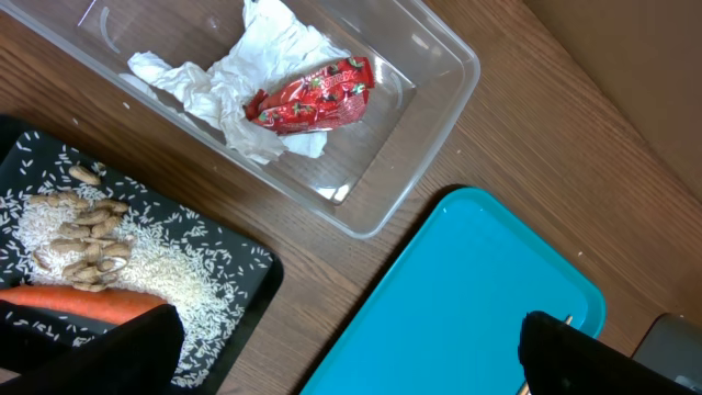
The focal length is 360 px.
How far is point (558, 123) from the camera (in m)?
0.439
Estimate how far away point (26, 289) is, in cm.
31.0
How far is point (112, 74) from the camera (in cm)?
23.7
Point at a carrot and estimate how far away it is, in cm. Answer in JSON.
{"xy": [113, 306], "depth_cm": 32.0}
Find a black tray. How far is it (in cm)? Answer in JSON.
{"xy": [27, 144], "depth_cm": 30.4}
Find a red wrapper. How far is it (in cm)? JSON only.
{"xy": [320, 103], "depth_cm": 30.8}
